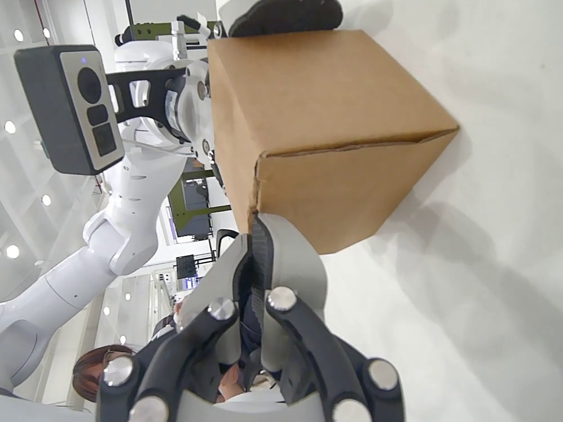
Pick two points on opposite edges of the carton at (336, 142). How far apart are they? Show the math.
Physical size ≈ 11.4 cm
Edge pixels: (328, 31), (345, 247)
Size in the image = √((345 − 328)² + (247 − 31)²) = 217 px
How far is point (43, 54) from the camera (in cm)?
12.6
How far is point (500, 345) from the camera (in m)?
0.09
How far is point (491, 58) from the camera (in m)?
0.08
